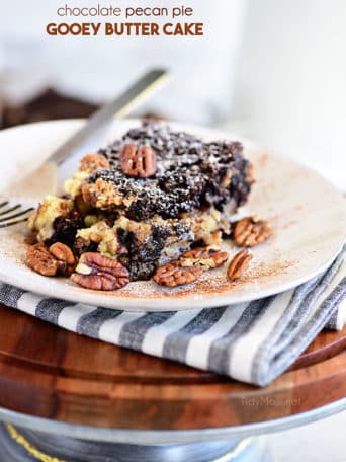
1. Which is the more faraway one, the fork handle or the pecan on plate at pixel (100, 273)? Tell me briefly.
The fork handle, it's more distant.
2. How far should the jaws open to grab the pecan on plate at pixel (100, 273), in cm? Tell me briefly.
About 1.8cm across.
